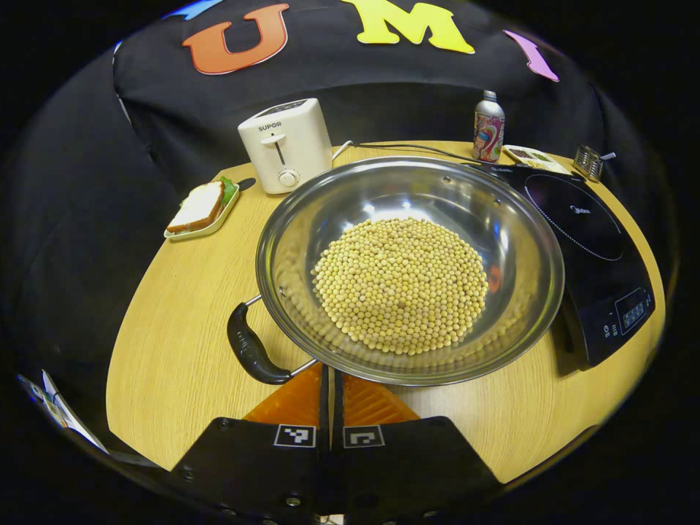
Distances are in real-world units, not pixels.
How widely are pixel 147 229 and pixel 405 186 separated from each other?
27.03 inches

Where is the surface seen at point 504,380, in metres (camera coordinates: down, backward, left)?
(0.107, -0.134, -0.127)

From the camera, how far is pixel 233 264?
269mm

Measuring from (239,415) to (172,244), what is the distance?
345mm

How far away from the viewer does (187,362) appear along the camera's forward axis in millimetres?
177

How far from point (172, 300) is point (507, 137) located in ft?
3.021

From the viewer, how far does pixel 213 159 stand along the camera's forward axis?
52.9cm

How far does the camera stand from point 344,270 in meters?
0.213

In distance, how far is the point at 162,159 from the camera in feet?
1.489

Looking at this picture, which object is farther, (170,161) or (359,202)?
(170,161)

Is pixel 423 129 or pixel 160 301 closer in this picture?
pixel 160 301

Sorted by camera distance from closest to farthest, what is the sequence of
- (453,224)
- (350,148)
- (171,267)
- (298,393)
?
1. (298,393)
2. (453,224)
3. (171,267)
4. (350,148)

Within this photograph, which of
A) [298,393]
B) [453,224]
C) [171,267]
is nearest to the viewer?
[298,393]

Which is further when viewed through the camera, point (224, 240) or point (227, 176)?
point (227, 176)

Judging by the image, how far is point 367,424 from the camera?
7.4cm

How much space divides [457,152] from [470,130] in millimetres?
222

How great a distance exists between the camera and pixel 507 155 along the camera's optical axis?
38.6cm

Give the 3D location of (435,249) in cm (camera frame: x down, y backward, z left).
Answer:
(-1.4, -21.5, -8.3)

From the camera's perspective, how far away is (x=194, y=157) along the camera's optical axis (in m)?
0.505

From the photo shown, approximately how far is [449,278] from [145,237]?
2.426 feet

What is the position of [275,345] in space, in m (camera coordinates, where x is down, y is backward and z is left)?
(0.085, -0.189, 0.066)

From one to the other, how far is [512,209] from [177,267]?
0.433 metres

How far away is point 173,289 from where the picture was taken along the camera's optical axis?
25.2 centimetres
